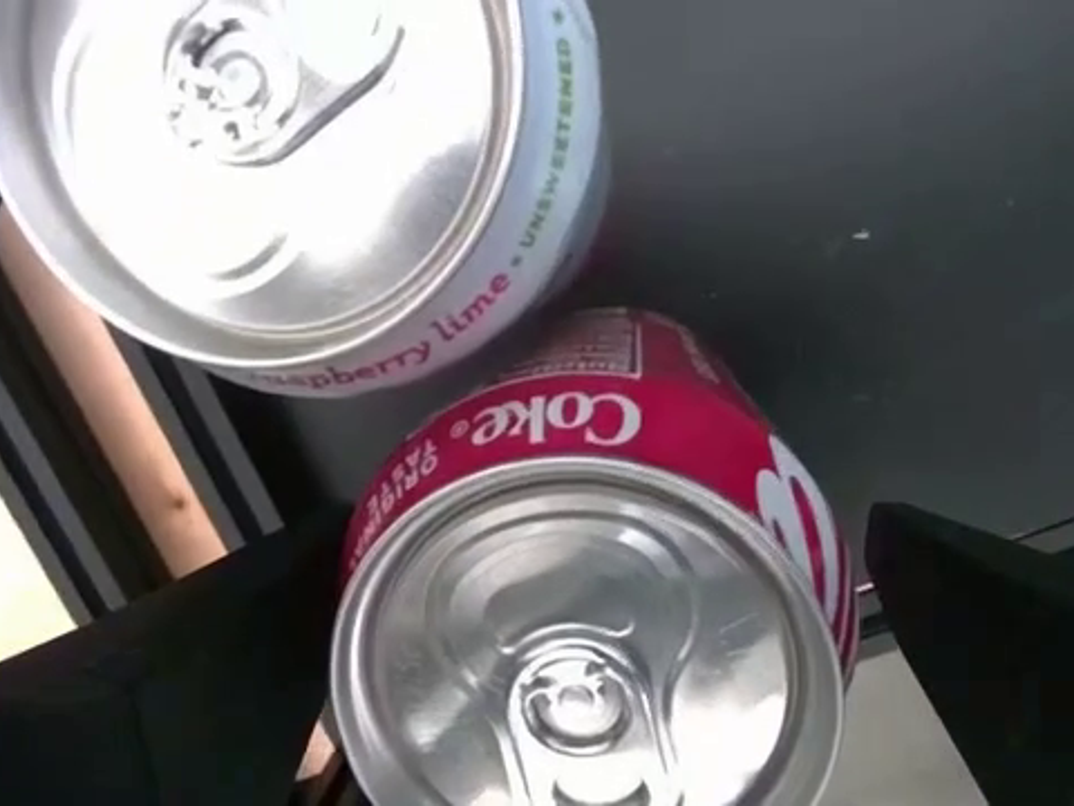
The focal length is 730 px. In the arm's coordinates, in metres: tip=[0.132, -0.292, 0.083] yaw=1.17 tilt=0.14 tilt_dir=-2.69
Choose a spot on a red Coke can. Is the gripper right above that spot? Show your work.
Red Coke can: at (596, 605)
Where the gripper would land: (612, 537)
Error right in the image ≈ -0.002 m
Error up in the image ≈ 0.007 m (measured parallel to the ground, though from here the point appears below the landing spot)
Image right, in the arm's axes = (cos(yaw), sin(yaw)) = (cos(1.17), sin(1.17)) = (0.390, 0.921)
Image up, in the arm's axes = (-sin(yaw), cos(yaw)) = (-0.921, 0.390)
Move = error right * image right + error up * image up = -0.002 * (0.390, 0.921) + 0.007 * (-0.921, 0.390) = (-0.007, 0.001) m
Target = tip + move = (0.132, -0.292) + (-0.007, 0.001) = (0.125, -0.291) m
Length of the move = sqrt((-0.007)^2 + 0.001^2) = 0.007 m
Lined up (within 0.02 m)? 0.007 < 0.02, so yes
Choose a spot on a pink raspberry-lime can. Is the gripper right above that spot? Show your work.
Pink raspberry-lime can: at (285, 166)
Where the gripper would land: (612, 537)
Error right in the image ≈ -0.032 m
Error up in the image ≈ 0.052 m
Image right, in the arm's axes = (cos(yaw), sin(yaw)) = (cos(1.17), sin(1.17)) = (0.390, 0.921)
Image up, in the arm's axes = (-sin(yaw), cos(yaw)) = (-0.921, 0.390)
Move = error right * image right + error up * image up = -0.032 * (0.390, 0.921) + 0.052 * (-0.921, 0.390) = (-0.060, -0.009) m
Target = tip + move = (0.132, -0.292) + (-0.060, -0.009) = (0.072, -0.301) m
Length of the move = sqrt((-0.060)^2 + (-0.009)^2) = 0.061 m
Lined up (within 0.02 m)? 0.061 >= 0.02, so no
